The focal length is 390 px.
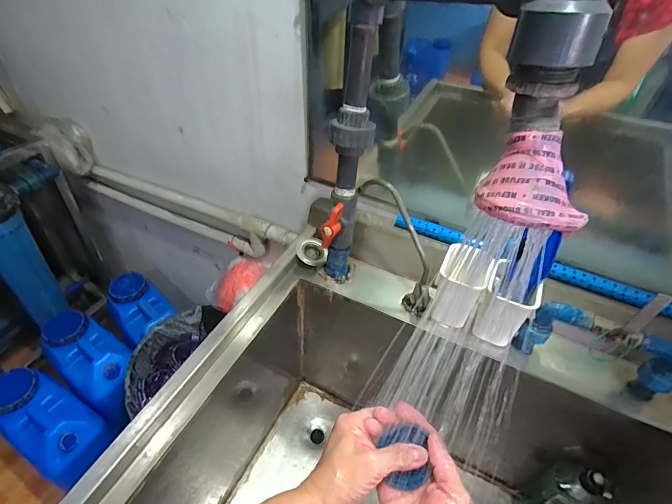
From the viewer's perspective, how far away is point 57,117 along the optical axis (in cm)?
107.0

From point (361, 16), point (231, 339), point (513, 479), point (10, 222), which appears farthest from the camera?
point (10, 222)

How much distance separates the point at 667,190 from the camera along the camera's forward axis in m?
0.944

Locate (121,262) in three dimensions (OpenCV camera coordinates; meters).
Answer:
(-0.821, 0.041, 1.425)

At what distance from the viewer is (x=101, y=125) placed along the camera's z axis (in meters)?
1.019

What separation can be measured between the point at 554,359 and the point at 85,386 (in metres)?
1.126

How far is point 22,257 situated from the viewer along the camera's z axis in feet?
3.206

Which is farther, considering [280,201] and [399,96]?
[280,201]

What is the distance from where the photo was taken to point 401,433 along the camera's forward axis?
401mm

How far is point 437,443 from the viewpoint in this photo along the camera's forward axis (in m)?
0.387

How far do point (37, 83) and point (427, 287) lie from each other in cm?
120.6

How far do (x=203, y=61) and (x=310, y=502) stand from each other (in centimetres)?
77.4

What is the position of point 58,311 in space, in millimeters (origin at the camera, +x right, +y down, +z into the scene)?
(-846, 180, 1122)

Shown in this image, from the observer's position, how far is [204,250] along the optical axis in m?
1.196

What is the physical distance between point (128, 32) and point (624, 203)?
1.237m

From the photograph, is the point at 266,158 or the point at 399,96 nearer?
the point at 399,96

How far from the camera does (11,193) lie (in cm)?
89.6

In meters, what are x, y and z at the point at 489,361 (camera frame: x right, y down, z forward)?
(0.254, 0.183, 0.660)

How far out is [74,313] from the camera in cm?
107.8

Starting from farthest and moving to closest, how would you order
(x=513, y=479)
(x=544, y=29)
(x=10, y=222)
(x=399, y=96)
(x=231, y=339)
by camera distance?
(x=10, y=222) → (x=513, y=479) → (x=399, y=96) → (x=231, y=339) → (x=544, y=29)

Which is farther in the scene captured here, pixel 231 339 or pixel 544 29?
pixel 231 339

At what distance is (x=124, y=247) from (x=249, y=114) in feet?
2.894

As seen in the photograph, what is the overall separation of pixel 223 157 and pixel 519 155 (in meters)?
0.757
